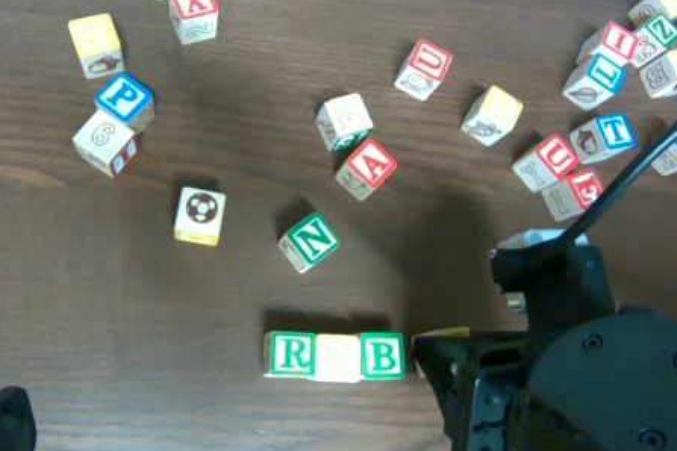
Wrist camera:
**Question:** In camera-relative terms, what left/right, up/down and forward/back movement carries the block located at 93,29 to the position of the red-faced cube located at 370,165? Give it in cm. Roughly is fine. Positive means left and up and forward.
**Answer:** [-20, -10, +1]

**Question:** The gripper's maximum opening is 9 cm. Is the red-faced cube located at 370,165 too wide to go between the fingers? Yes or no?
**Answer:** No

